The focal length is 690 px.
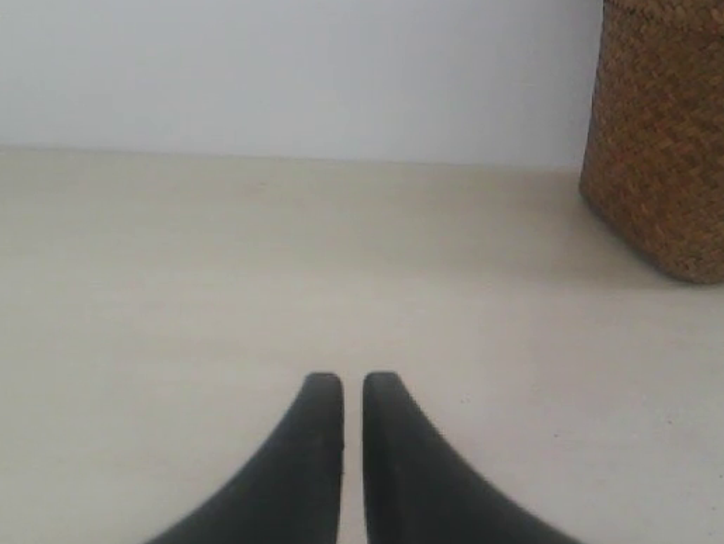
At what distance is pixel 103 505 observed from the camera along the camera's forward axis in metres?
0.336

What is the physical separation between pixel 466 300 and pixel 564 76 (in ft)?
0.875

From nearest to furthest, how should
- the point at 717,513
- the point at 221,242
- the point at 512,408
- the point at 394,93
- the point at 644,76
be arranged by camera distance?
the point at 717,513, the point at 512,408, the point at 644,76, the point at 221,242, the point at 394,93

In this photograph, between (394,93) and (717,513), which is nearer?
(717,513)

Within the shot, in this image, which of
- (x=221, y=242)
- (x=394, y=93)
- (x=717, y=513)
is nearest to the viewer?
(x=717, y=513)

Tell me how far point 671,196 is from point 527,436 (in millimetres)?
212

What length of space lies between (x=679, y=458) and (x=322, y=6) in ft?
1.488

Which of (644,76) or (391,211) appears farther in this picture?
(391,211)

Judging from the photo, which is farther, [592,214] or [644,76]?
[592,214]

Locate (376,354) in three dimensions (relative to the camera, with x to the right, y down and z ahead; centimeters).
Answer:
(0.9, 5.3, 43.9)

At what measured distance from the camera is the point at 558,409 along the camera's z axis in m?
0.403

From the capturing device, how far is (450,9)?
60.4 centimetres

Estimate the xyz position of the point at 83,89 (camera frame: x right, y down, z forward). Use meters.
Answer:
(-0.265, -0.174, 0.660)

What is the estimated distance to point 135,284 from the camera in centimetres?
49.4

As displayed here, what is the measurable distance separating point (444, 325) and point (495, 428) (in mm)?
95

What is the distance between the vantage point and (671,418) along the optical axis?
400 mm

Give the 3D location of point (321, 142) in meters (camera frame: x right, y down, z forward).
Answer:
(-0.040, -0.127, 0.675)

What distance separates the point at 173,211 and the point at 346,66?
0.205m

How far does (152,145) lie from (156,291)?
0.253 meters

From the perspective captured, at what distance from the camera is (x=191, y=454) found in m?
0.365

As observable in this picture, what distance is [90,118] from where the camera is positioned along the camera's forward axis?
0.676 meters

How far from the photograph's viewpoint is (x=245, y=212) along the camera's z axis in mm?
591

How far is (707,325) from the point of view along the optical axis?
0.475m
